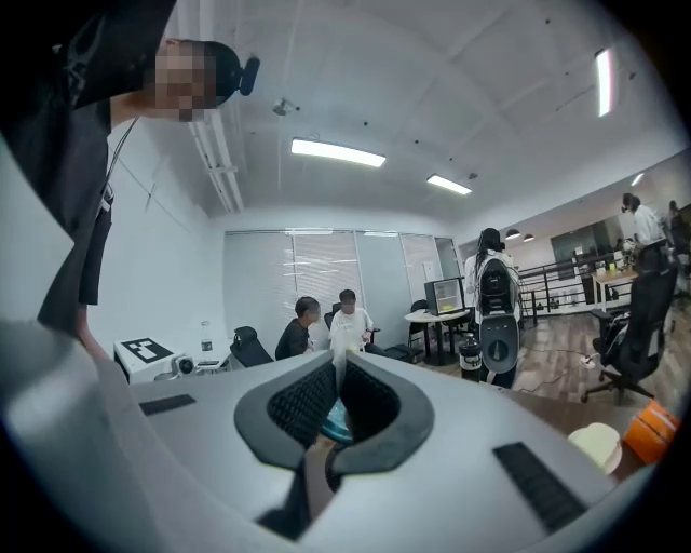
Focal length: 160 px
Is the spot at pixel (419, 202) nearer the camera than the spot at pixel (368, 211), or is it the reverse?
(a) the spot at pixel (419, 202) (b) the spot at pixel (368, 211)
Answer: (b) the spot at pixel (368, 211)
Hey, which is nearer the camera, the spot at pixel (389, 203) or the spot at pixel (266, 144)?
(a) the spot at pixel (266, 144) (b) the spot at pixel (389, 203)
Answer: (a) the spot at pixel (266, 144)
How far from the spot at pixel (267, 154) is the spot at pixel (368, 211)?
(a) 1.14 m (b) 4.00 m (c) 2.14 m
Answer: (c) 2.14 m
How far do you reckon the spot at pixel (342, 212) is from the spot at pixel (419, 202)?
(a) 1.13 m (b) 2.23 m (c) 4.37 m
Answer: (b) 2.23 m
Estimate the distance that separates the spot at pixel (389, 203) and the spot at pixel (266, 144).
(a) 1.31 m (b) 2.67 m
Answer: (b) 2.67 m
